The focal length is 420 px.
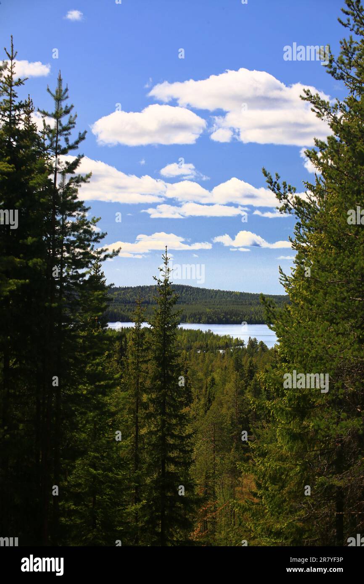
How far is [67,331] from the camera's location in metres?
13.8

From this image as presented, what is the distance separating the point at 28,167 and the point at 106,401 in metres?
9.96

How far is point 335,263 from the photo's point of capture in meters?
9.20

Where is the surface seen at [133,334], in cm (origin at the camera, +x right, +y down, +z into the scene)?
(-268, 231, 2273)

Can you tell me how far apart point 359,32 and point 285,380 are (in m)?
8.93

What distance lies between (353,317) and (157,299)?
11426mm

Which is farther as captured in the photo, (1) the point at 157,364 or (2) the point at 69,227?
(1) the point at 157,364

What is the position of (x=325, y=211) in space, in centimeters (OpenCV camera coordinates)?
(361, -203, 1048)

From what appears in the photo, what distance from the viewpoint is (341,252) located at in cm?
962

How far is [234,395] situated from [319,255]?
44.7m

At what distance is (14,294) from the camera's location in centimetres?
1269

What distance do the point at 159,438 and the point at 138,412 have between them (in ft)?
13.2

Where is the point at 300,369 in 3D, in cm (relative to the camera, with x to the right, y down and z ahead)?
(290, 189, 1016)

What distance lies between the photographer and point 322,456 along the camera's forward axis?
1095 cm

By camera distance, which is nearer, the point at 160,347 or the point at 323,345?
the point at 323,345

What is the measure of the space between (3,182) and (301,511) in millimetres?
12504

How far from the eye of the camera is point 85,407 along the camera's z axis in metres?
13.8

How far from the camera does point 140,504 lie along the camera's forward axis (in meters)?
17.4

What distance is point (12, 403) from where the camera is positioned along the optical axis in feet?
40.4
